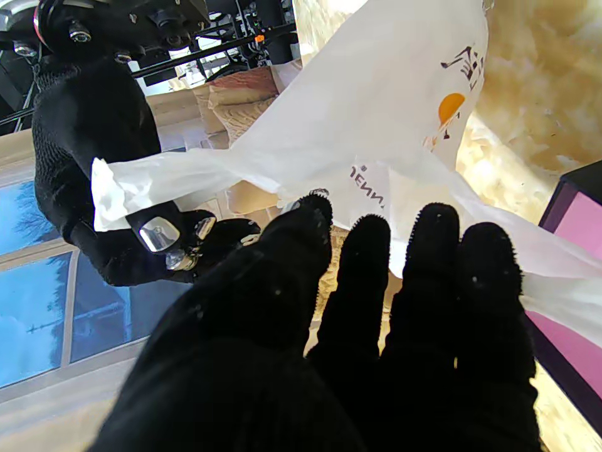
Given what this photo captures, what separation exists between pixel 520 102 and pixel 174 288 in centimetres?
51.7

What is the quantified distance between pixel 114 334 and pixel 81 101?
1.441 ft

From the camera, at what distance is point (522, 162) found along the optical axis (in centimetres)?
27.3

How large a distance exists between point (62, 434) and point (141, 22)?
19.22 inches

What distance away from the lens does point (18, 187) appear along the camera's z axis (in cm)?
81.5

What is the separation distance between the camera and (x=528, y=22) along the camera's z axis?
0.229 metres

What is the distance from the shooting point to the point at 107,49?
0.202 metres

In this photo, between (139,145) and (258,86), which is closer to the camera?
(139,145)

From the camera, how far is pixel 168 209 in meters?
0.158

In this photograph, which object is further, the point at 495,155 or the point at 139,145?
the point at 495,155

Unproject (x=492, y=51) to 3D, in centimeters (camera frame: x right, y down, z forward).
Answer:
(15.1, -13.7, 26.6)

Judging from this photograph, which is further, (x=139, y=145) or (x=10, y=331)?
(x=10, y=331)

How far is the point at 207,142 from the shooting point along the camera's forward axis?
2.930 feet

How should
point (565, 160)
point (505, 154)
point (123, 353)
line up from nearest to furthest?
point (565, 160) → point (505, 154) → point (123, 353)

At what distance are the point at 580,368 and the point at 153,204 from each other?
26.7 cm

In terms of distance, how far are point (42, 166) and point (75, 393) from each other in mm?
417

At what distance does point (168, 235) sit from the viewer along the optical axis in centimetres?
15.6

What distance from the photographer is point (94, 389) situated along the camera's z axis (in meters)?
0.462

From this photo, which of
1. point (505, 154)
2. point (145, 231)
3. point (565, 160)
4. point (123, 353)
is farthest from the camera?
point (123, 353)

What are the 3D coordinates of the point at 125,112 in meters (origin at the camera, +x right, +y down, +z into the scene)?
(-0.095, -0.061, 0.188)

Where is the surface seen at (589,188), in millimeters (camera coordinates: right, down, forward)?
(128, -17, 148)

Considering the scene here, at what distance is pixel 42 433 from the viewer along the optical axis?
43.0 centimetres

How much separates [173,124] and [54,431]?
757 millimetres
